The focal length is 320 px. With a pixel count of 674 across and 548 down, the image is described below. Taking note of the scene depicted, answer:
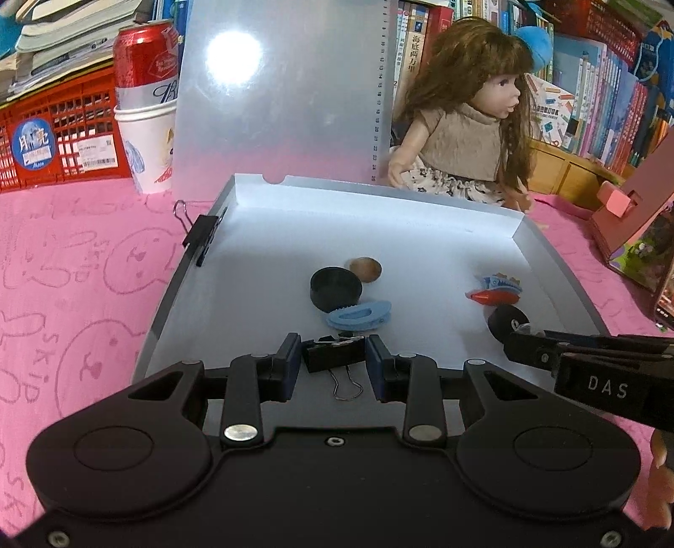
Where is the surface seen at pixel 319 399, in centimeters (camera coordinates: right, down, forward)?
(-0.8, 7.0, 15.4)

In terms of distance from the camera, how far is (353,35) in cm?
27.1

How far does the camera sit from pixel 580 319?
0.200 meters

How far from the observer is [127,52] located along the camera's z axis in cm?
18.2

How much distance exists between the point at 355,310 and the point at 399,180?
0.181 meters

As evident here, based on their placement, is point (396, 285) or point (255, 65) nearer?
point (396, 285)

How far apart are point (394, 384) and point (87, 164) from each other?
0.428m

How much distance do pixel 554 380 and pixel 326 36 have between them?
0.375 meters

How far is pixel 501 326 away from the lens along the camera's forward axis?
199mm

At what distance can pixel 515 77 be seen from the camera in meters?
0.246

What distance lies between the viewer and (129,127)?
234 mm

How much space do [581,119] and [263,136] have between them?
502 millimetres

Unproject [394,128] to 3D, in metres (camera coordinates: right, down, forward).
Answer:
(0.067, -0.153, 0.327)

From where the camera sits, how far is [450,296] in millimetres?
225

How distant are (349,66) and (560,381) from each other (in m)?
0.327

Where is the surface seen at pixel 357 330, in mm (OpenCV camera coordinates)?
(14, 39, 187)

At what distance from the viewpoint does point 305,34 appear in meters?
0.263

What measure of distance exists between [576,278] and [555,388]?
5.94 inches

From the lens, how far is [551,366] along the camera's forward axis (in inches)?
5.34

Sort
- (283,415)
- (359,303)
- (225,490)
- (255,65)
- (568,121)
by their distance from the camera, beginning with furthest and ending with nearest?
(568,121) > (255,65) > (359,303) > (283,415) > (225,490)

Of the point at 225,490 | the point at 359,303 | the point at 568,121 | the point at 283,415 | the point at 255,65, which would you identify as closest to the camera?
the point at 225,490

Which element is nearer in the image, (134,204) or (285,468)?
(285,468)

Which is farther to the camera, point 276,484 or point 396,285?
point 396,285
